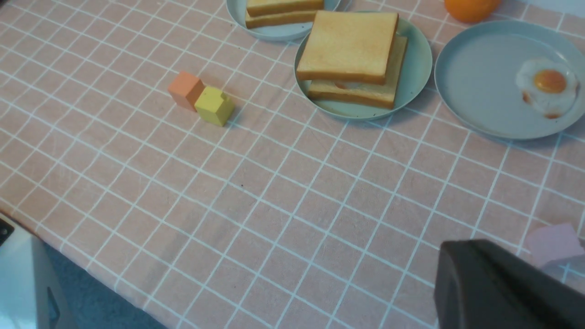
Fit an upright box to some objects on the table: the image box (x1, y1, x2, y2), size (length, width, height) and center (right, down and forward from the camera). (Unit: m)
yellow block: [195, 86, 234, 127], [0.038, 0.037, 0.037], [-0.105, -0.076, 0.573] m
orange block: [168, 71, 205, 111], [0.040, 0.038, 0.039], [-0.145, -0.100, 0.592] m

